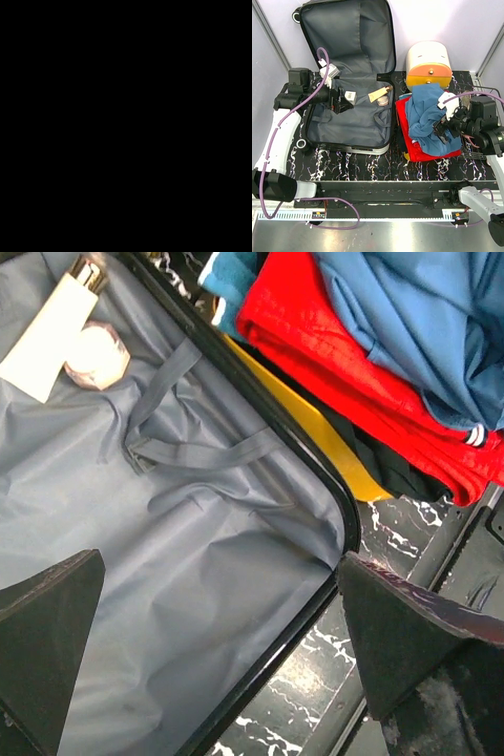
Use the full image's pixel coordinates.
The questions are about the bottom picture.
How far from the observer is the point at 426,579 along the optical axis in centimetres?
53.7

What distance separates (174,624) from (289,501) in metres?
0.167

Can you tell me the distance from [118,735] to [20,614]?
1.044 feet

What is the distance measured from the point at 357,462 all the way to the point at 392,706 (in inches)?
12.72

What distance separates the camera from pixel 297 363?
14.36 inches

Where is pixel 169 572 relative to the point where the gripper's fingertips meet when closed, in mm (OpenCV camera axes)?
(-71, 49, 261)

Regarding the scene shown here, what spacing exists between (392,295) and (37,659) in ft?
1.105

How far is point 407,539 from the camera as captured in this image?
0.537m

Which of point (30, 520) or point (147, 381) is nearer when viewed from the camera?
point (30, 520)

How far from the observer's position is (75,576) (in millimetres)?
119

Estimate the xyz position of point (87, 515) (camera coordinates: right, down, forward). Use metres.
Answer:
(-0.166, 0.011, 0.403)

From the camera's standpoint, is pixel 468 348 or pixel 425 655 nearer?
pixel 425 655

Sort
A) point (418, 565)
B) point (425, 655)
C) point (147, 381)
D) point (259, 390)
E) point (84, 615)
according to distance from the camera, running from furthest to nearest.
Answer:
point (418, 565) > point (147, 381) > point (259, 390) > point (84, 615) > point (425, 655)

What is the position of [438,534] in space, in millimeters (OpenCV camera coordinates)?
(246, 41, 558)

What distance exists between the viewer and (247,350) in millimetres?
382

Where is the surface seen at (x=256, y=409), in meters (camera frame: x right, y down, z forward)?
(0.004, -0.088, 0.382)

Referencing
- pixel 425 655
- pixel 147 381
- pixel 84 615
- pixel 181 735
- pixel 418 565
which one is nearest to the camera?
pixel 425 655

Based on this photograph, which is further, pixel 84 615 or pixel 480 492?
pixel 480 492

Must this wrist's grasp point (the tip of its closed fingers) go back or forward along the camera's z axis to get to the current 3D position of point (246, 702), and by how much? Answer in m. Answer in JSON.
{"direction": "forward", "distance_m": 0.157}

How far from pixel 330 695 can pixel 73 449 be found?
1.246ft

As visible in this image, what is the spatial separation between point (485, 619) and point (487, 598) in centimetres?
53.9

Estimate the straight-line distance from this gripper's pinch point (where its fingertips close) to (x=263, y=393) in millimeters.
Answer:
256

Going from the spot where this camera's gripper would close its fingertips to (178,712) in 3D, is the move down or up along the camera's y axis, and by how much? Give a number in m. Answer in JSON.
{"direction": "down", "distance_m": 0.155}

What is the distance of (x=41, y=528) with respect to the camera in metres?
0.382

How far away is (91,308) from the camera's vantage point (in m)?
0.385

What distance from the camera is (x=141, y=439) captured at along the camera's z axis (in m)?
0.421

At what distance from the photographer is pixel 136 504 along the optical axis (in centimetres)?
42.3
